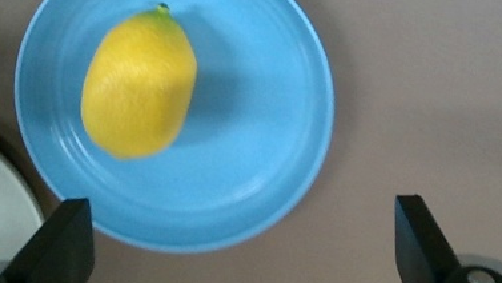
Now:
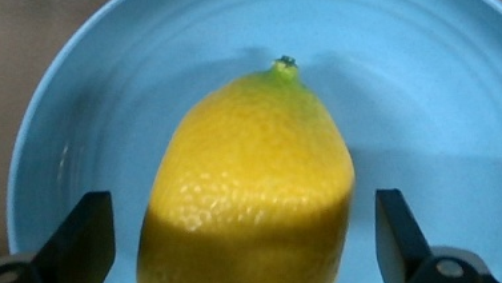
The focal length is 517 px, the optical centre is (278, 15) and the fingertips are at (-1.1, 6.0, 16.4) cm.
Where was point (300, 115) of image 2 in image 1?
[163, 29]
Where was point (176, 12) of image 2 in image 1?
out of view
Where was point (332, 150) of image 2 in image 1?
[179, 46]
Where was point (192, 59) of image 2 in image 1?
[119, 6]
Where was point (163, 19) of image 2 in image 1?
out of view
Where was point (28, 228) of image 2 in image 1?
[26, 100]
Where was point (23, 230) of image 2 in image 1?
[23, 100]
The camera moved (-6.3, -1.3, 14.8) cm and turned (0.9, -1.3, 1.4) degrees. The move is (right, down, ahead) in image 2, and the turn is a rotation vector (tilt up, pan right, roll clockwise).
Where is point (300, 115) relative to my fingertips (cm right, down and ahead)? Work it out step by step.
Match in image 1: (163, 29)
Lens distortion: small
Without the rotation = (163, 29) rotated by (-0.9, 1.3, -1.4) degrees = (176, 40)
Disparity in x = 176 - 300 = -124 px
Pixels from centre = 176 - 278 = -102 px
Depth = (focal length * move right - pixels from centre * move ahead) / disparity = (517 * (-6.3) - (-102) * 14.8) / (-124) = (-3257.1 - (-1509.6)) / (-124) = -1747.5 / (-124) = 14.1 cm
Right of the camera = (x - centre x) * depth / focal length = (300 - 278) * 14.1 / 517 = 0.6 cm
Down from the camera = (y - centre y) * depth / focal length = (115 - 15) * 14.1 / 517 = 2.7 cm
From the fingertips = (right, down, depth) - fingertips = (0.6, 2.7, 14.1) - (-1.1, 6.0, 16.4) = (1.7, -3.3, -2.3) cm
Would closing now pinch that exact spot? no
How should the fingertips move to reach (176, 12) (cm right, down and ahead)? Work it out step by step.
Match in image 1: out of view, so can't triangulate
Estimated depth: about 16.9 cm
Right of the camera = (x - centre x) * depth / focal length = (176 - 278) * 16.9 / 517 = -3.3 cm
Down from the camera = (y - centre y) * depth / focal length = (12 - 15) * 16.9 / 517 = -0.1 cm
From the fingertips = (right, down, depth) - fingertips = (-3.3, -0.1, 16.9) - (-1.1, 6.0, 16.4) = (-2.2, -6.1, 0.5) cm
Would closing now pinch that exact spot? no
